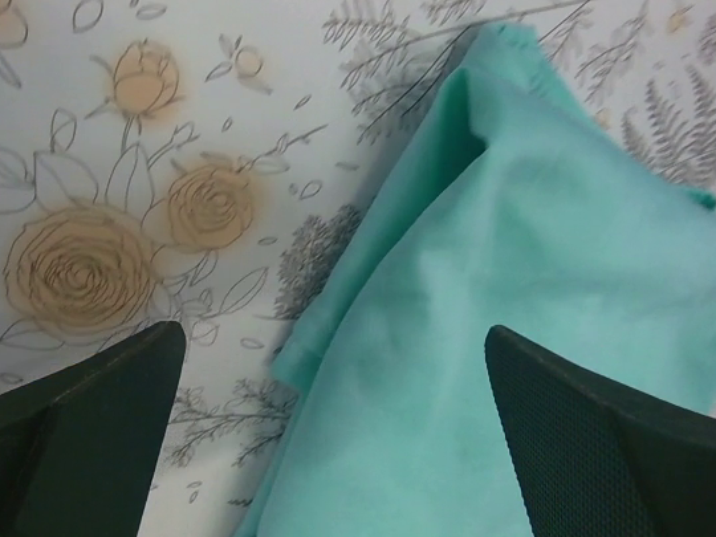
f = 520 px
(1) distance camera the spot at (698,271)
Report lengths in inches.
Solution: 10 in.
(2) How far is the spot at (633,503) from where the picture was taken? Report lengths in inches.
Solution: 3 in.
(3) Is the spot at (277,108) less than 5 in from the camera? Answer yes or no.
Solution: No.
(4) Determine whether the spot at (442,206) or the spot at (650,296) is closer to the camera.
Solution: The spot at (442,206).
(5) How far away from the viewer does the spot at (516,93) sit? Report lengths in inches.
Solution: 6 in.
